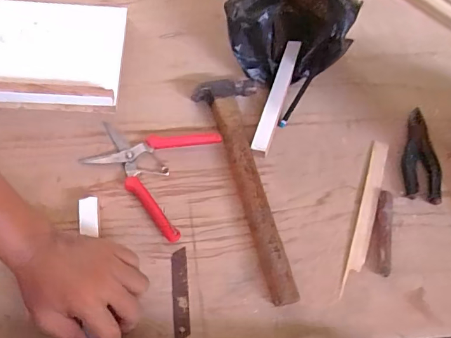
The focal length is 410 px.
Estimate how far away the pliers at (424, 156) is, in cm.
56.8
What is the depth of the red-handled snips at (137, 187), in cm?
52.5
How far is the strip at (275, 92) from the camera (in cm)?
58.7
